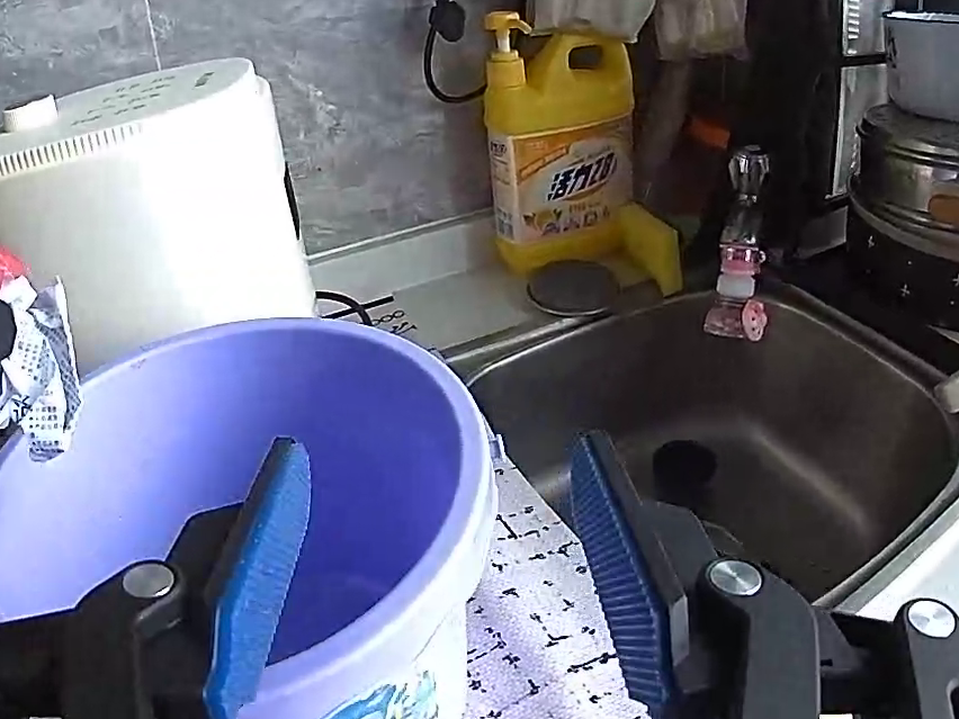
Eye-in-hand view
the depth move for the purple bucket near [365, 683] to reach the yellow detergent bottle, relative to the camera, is farther
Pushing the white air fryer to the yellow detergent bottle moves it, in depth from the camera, farther
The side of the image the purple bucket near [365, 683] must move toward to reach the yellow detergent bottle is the right.
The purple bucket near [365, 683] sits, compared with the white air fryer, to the right in the photo.
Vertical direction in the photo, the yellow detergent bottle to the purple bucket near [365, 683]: down.
